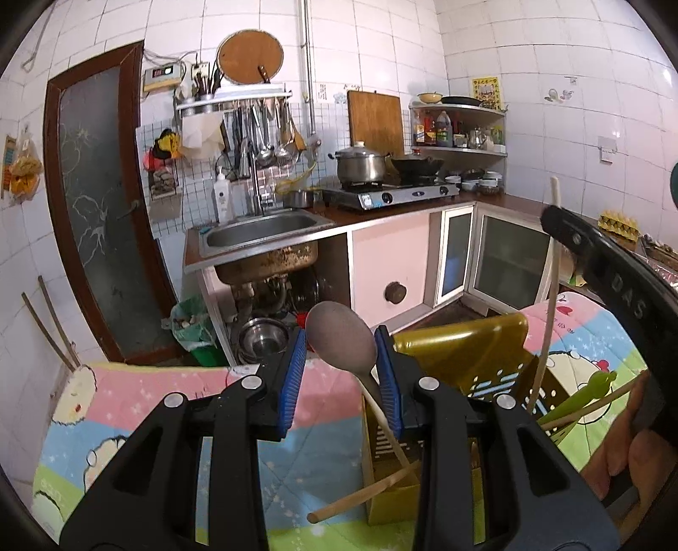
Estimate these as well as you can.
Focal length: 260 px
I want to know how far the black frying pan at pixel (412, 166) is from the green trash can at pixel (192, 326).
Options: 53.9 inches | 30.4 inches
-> 53.9 inches
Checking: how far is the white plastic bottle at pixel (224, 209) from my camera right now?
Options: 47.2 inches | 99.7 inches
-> 47.2 inches
